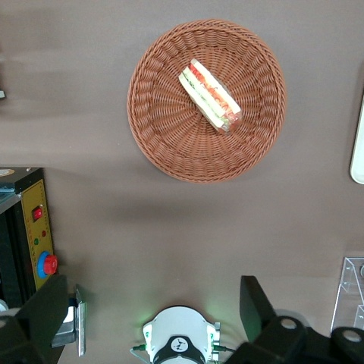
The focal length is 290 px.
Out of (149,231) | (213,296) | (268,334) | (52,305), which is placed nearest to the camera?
(268,334)

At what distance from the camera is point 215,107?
489mm

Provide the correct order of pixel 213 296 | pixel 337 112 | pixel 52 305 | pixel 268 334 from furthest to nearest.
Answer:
pixel 213 296 > pixel 337 112 > pixel 52 305 > pixel 268 334

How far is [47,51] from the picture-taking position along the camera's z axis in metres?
0.57

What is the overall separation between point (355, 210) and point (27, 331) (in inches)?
28.30

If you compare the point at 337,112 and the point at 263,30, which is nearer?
the point at 263,30

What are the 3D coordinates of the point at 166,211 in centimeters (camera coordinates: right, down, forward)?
(-3.6, 6.8, 67.1)

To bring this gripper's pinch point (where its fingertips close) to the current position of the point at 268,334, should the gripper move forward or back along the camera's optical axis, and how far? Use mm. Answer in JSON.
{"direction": "back", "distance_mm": 64}

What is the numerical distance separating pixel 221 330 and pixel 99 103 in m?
0.64

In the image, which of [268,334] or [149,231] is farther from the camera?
[149,231]

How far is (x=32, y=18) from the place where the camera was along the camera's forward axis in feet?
1.82

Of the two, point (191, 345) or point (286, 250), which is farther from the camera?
point (286, 250)

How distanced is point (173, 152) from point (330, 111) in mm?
331

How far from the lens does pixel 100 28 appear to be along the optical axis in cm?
56.0

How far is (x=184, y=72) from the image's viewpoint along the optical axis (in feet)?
1.80

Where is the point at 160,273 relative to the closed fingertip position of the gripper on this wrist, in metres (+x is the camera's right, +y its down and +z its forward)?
(-0.037, 0.170, 0.557)

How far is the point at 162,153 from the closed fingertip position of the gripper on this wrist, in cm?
45.1

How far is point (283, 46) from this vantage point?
0.57 metres

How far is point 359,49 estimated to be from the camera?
0.57 meters

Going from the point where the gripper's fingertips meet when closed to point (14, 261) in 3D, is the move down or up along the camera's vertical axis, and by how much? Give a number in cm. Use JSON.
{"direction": "down", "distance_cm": 10.1}

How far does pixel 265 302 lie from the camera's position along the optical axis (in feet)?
0.39

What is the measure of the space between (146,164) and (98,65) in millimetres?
219

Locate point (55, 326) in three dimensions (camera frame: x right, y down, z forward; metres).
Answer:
(-0.058, 0.066, 0.131)

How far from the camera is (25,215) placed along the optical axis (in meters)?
0.56

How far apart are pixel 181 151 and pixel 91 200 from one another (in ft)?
0.77

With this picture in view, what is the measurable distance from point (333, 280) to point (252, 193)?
0.32 meters

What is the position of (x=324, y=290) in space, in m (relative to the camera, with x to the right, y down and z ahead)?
(0.357, 0.270, 0.732)
